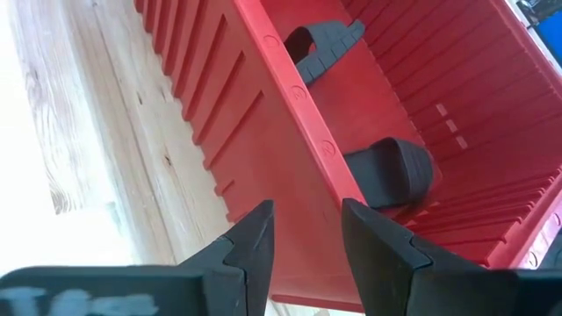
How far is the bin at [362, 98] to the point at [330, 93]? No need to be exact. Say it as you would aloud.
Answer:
seven centimetres
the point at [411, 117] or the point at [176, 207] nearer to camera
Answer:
the point at [176, 207]
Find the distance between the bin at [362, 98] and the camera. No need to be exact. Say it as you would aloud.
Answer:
fifty centimetres
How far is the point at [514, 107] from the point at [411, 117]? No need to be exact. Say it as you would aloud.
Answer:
sixteen centimetres
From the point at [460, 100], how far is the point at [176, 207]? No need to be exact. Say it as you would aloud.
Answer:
forty-six centimetres
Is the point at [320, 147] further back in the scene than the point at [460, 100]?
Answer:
no
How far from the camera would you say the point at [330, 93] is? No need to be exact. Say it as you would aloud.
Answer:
forty-seven centimetres
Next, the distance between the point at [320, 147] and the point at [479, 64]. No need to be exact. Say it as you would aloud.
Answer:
forty-two centimetres
